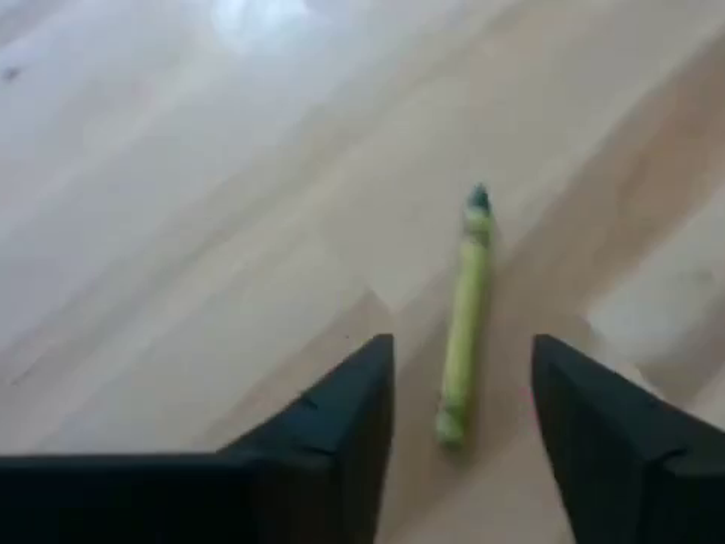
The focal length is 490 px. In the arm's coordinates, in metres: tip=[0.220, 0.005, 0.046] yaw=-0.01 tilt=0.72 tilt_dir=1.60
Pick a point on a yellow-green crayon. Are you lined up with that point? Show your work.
Yellow-green crayon: at (462, 319)
Where the gripper would land if it went straight down: (462, 392)
Offset right in the image ≈ 0.001 m
Offset up in the image ≈ 0.025 m
Image right, in the arm's axes = (cos(yaw), sin(yaw)) = (cos(-0.01), sin(-0.01)) = (1.000, -0.010)
Image up, in the arm's axes = (-sin(yaw), cos(yaw)) = (0.010, 1.000)
Move = offset right · image right + offset up · image up = 0.001 · (1.000, -0.010) + 0.025 · (0.010, 1.000) = (0.001, 0.025) m
New position = tip + move = (0.220, 0.005) + (0.001, 0.025) = (0.221, 0.030) m
Length of the move = √(0.001² + 0.025²) = 0.025 m
Lined up (within 0.02 m)? 0.025 ≥ 0.02, so no
